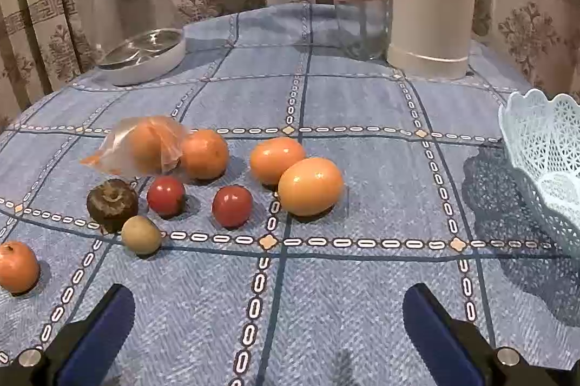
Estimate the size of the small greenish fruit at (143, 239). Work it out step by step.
Physical size ≈ 2.9 cm
Edge pixels: (125, 221), (156, 252)
Apparent size = √((156 − 125)² + (252 − 221)²) = 44 px
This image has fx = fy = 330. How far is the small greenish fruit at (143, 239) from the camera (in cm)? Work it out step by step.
Depth = focal length × physical size ÷ apparent size = 330 × 2.9 ÷ 44 = 21.8 cm
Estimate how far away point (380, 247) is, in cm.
20.0
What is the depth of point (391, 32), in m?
0.40
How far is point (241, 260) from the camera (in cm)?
20.6
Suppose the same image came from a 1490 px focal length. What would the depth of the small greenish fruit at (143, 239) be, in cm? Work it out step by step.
Depth = focal length × physical size ÷ apparent size = 1490 × 2.9 ÷ 44 = 98.2 cm
